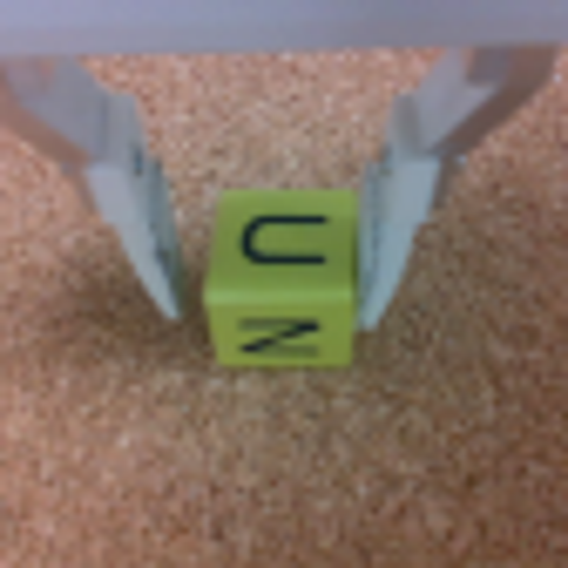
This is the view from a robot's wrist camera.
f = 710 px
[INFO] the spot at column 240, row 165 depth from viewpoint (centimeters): 21.2
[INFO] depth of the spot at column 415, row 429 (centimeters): 16.7
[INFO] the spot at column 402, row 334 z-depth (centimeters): 18.1
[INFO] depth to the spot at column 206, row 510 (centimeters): 15.7
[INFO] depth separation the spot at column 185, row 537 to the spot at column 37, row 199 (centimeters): 5.2
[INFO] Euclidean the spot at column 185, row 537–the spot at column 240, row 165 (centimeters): 10.7
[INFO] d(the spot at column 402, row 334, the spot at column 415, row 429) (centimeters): 2.5
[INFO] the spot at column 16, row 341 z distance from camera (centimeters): 18.0
